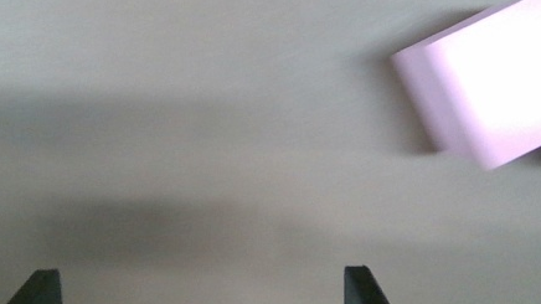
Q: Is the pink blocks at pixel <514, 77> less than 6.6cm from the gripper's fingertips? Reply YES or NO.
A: NO
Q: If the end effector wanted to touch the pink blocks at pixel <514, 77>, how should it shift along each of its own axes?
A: 13.5cm right, then 6.3cm up, then 5.4cm forward
